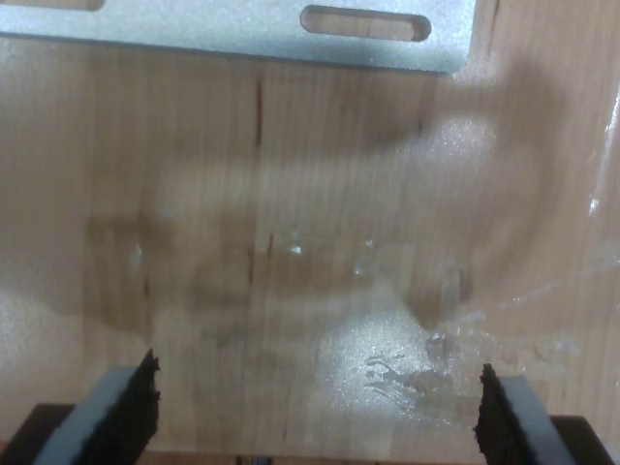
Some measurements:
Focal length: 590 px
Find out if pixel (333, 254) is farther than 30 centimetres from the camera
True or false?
false
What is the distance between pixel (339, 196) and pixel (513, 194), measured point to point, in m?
I get 0.049 metres.
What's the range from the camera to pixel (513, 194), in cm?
Looks like 16.5 centimetres.
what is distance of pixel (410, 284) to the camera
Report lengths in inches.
Pixel (410, 284) sits about 6.7 inches away.
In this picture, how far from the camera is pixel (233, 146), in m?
It's 0.158 metres away.
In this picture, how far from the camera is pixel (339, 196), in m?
About 0.163 metres from the camera.
